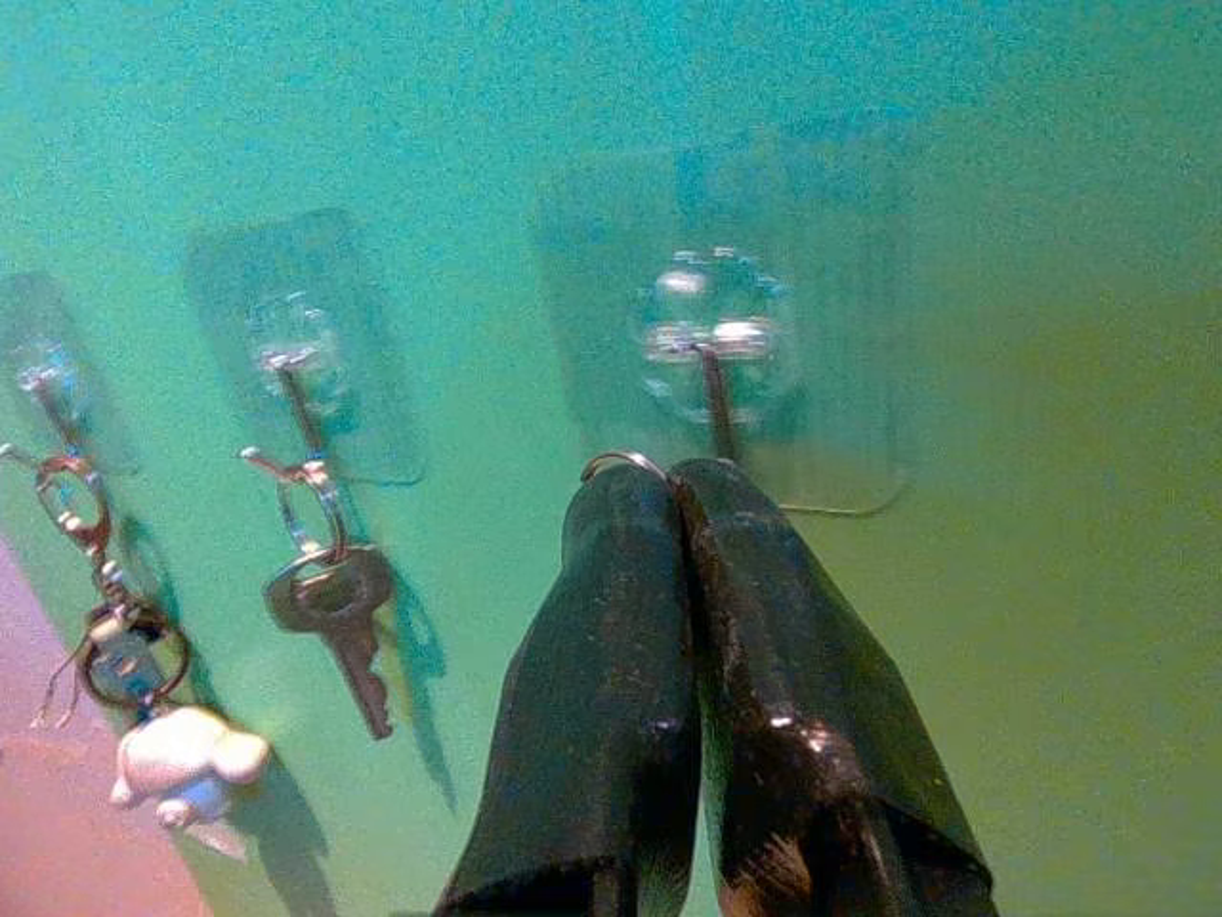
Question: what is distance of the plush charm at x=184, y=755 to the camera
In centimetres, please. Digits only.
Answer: 22.9

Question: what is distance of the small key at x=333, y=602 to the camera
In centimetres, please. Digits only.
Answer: 16.8

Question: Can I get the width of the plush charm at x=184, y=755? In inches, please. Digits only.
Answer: 1.4

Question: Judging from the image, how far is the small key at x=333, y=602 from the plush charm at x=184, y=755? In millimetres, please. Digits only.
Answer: 108

